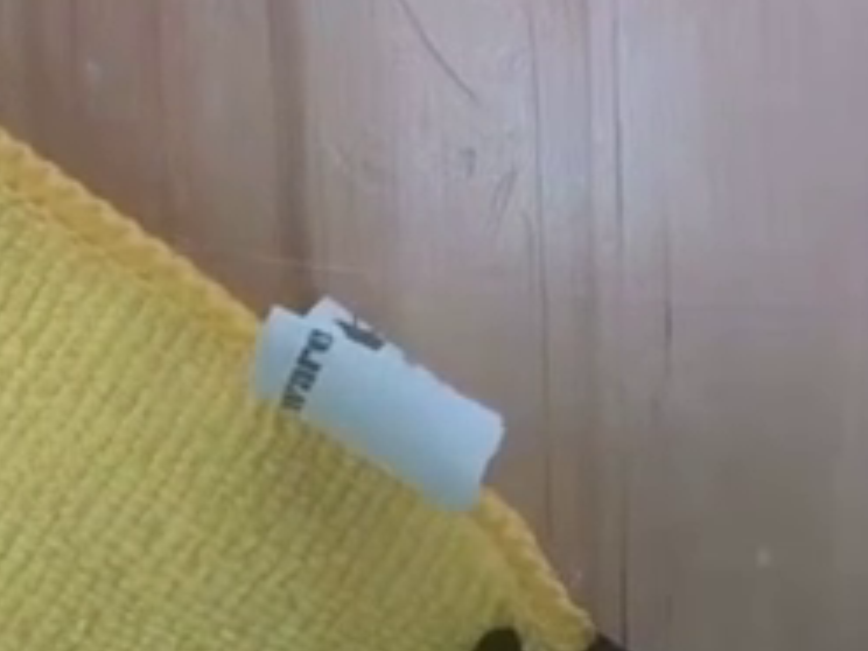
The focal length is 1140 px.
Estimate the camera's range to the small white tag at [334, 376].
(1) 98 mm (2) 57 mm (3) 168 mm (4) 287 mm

1

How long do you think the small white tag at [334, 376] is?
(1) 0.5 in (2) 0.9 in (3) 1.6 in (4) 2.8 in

2

